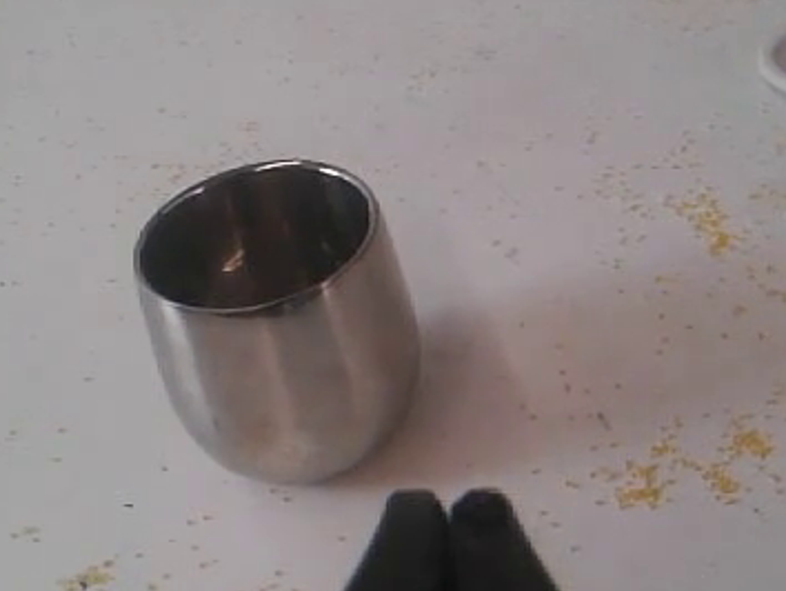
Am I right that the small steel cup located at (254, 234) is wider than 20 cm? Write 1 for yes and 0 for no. 0
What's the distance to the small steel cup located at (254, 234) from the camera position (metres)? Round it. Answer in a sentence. From where the picture was taken, the small steel cup located at (254, 234) is about 0.32 m away.
